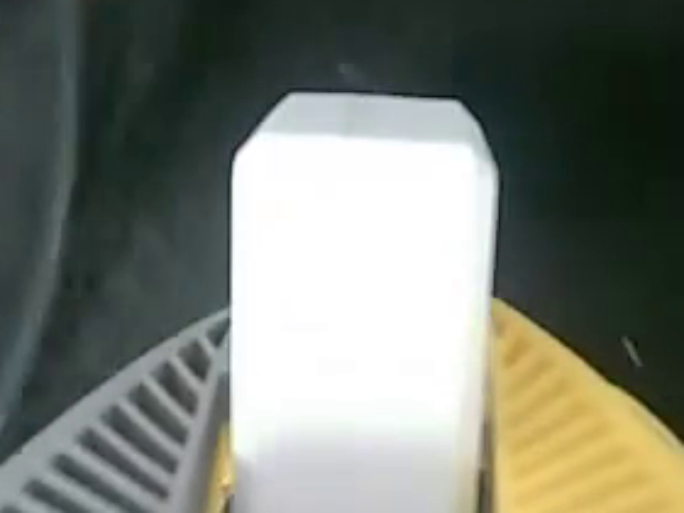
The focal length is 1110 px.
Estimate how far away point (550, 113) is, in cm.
12.8
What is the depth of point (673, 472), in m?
0.097
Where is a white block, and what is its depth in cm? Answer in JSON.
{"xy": [365, 194], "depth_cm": 9.9}
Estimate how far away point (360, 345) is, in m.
0.103
